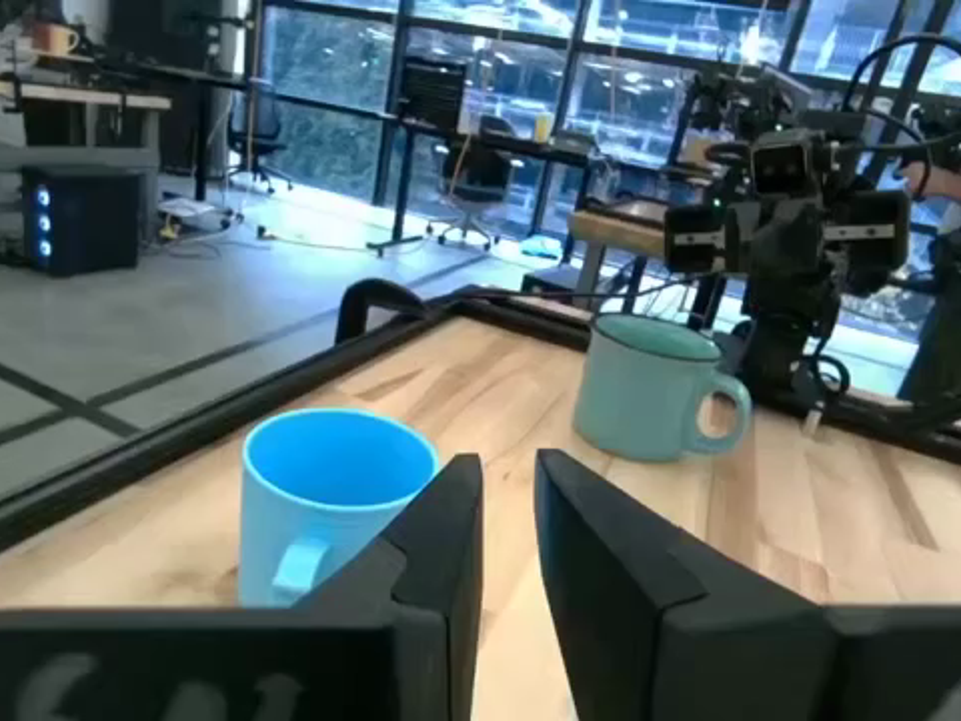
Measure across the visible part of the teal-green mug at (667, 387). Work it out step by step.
Actual size ≈ 11.7 cm
Endpoints: (654, 459), (679, 327)
Size in the image = sqrt((679 - 654)^2 + (459 - 327)^2) = 134 px
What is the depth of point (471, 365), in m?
0.669
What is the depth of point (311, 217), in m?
4.964
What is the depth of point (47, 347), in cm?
239.9
